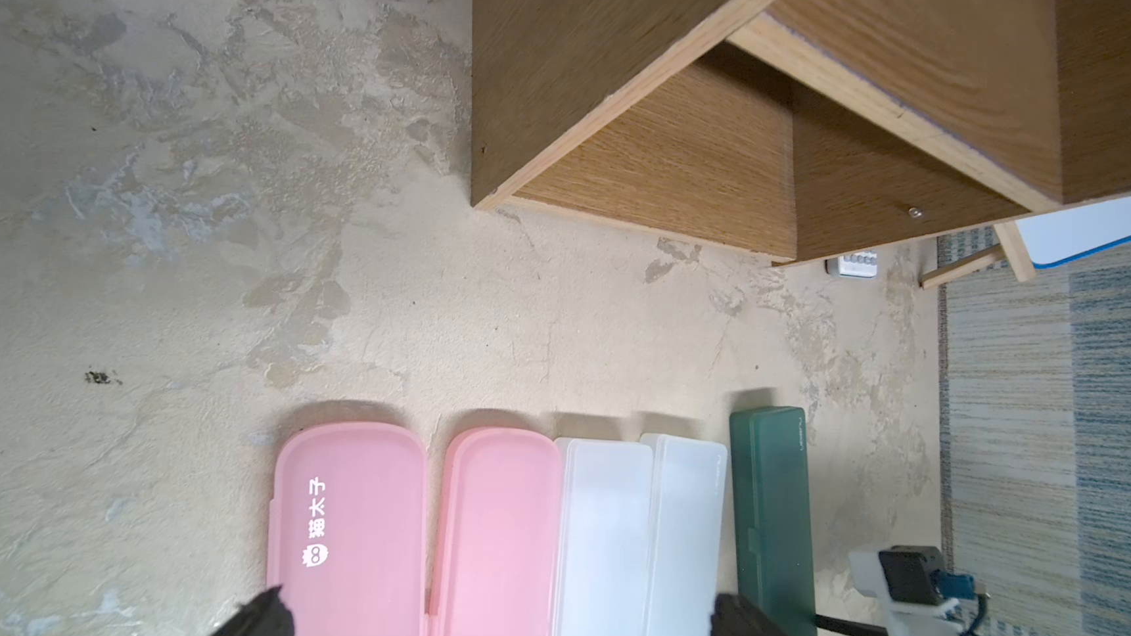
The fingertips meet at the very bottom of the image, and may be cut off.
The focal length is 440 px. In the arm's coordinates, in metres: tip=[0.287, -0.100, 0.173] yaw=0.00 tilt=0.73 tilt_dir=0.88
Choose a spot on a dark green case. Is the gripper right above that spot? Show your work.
Dark green case: at (768, 430)
Going straight down, the gripper lands at: (366, 496)
Offset right in the image ≈ 0.325 m
Offset up in the image ≈ 0.019 m
Image right, in the arm's axes = (cos(yaw), sin(yaw)) = (cos(0.00), sin(0.00)) = (1.000, 0.000)
Image up, in the arm's axes = (-sin(yaw), cos(yaw)) = (0.000, 1.000)
Move = offset right × image right + offset up × image up = 0.325 × (1.000, 0.000) + 0.019 × (0.000, 1.000) = (0.325, 0.019) m
Goal = tip + move = (0.287, -0.100) + (0.325, 0.019) = (0.612, -0.081) m
Distance to move = √(0.325² + 0.019²) = 0.326 m
Lined up (within 0.02 m)? 0.326 ≥ 0.02, so no
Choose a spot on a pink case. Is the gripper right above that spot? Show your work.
Pink case: at (505, 468)
Going straight down, the gripper lands at: (366, 496)
Offset right in the image ≈ 0.082 m
Offset up in the image ≈ 0.006 m
Image right, in the arm's axes = (cos(yaw), sin(yaw)) = (cos(0.00), sin(0.00)) = (1.000, 0.000)
Image up, in the arm's axes = (-sin(yaw), cos(yaw)) = (0.000, 1.000)
Move = offset right × image right + offset up × image up = 0.082 × (1.000, 0.000) + 0.006 × (0.000, 1.000) = (0.082, 0.006) m
Goal = tip + move = (0.287, -0.100) + (0.082, 0.006) = (0.369, -0.094) m
Distance to move = √(0.082² + 0.006²) = 0.082 m
Lined up (within 0.02 m)? 0.082 ≥ 0.02, so no
